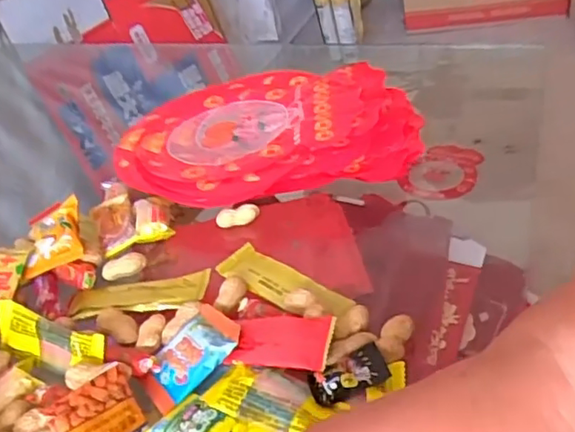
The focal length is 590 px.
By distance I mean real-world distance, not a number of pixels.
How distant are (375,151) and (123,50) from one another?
0.762 m

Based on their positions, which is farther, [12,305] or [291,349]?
[12,305]

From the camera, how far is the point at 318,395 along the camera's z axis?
0.321 meters

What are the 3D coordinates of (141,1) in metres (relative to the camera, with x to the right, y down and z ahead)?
(-0.278, -0.408, 1.126)

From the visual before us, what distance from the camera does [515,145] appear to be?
4.153ft

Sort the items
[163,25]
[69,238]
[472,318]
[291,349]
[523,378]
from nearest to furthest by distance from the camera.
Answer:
[523,378] < [291,349] < [69,238] < [472,318] < [163,25]

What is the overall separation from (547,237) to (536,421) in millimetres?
946

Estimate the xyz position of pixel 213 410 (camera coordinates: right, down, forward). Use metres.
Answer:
(-0.041, 0.106, 0.325)

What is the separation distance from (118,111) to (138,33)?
6.21 inches

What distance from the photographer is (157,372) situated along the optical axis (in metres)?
0.354

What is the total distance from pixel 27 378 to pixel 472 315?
0.686 meters

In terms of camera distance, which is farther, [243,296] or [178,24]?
[178,24]

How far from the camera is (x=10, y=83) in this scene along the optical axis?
0.925 metres

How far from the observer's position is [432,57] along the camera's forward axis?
0.657m

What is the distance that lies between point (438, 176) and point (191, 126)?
79.2 cm

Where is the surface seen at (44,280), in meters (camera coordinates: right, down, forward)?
(-0.174, 0.047, 0.429)

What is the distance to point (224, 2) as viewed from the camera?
1.521 meters

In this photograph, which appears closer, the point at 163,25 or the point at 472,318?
the point at 472,318

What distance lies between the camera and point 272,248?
0.824m

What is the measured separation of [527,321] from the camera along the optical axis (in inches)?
9.17

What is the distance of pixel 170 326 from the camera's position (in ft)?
1.249

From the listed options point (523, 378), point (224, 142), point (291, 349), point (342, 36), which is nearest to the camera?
point (523, 378)

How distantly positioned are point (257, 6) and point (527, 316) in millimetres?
1528
